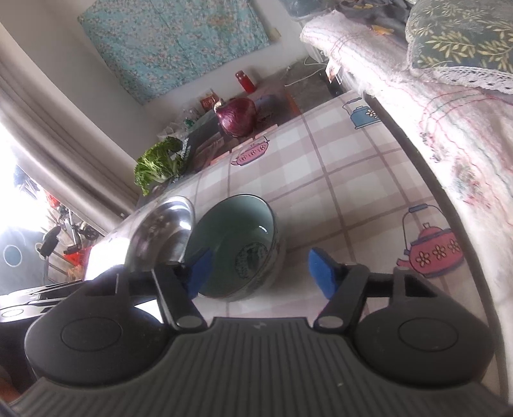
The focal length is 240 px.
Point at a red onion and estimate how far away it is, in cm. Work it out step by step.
Location: (237, 114)
Edge pixels: (219, 121), (256, 114)
Size in pixels = √((256 − 219)² + (121 − 114)²) = 38 px
True size ≈ 8.3 cm
Depth = focal length × true size / size in pixels = 240 × 8.3 / 38 = 52.4 cm
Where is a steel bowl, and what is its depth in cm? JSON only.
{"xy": [161, 238], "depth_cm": 37.0}
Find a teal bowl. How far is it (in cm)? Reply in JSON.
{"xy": [239, 230], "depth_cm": 27.3}
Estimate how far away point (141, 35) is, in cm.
138.6
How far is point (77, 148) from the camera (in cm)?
134.6
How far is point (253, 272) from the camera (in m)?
0.251
